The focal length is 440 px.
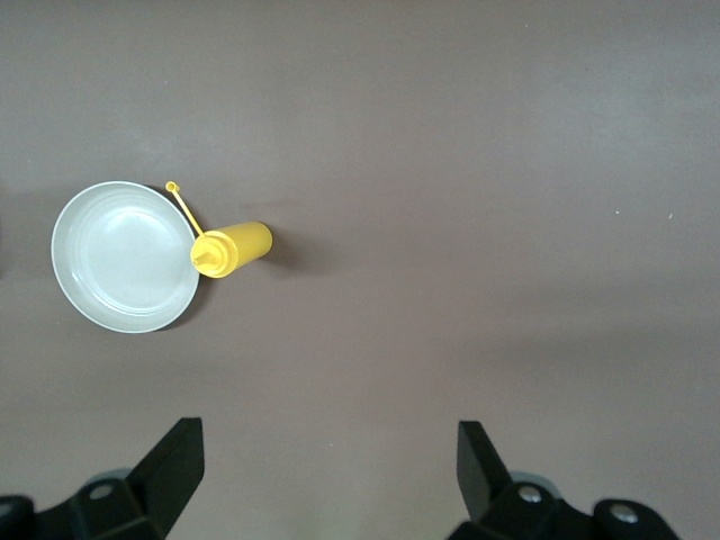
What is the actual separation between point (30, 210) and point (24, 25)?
0.23m

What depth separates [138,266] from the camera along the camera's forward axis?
22.88 inches

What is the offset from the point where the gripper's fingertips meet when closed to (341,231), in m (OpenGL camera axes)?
(-0.017, 0.112, -0.397)

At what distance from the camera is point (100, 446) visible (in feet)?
2.10

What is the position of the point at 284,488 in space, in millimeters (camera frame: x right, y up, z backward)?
(-116, -319, -636)

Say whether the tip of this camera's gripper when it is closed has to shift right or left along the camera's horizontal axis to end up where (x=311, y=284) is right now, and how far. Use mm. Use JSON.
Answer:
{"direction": "left", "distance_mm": 58}

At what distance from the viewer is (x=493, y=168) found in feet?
1.77

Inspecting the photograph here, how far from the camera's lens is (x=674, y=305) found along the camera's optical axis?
556mm

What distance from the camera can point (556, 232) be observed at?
54.8 cm

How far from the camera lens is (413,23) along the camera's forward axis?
514 mm

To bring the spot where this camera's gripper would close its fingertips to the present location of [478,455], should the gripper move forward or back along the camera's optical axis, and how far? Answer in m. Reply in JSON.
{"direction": "back", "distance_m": 0.041}

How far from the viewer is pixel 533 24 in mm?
507

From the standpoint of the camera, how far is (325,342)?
1.937 ft

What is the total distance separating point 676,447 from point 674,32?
53.0cm

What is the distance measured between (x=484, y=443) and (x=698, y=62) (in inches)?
23.44

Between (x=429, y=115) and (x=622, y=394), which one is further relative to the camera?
(x=622, y=394)

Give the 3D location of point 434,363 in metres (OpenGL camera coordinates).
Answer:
(0.097, -0.124, -0.588)

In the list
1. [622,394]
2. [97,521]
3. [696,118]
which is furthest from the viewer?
[622,394]

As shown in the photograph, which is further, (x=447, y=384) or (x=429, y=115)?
(x=447, y=384)

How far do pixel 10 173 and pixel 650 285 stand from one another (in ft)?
2.79

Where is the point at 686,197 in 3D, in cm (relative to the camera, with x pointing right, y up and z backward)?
(39.9, 9.2, -53.1)

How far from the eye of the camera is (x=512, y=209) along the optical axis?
54.6cm

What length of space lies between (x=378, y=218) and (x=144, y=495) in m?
0.47

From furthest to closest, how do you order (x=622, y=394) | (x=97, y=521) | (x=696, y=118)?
(x=622, y=394) > (x=696, y=118) > (x=97, y=521)

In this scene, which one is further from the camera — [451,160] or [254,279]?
[254,279]

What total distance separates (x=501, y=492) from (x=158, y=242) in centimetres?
56.4

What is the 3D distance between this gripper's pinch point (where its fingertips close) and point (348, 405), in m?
0.46
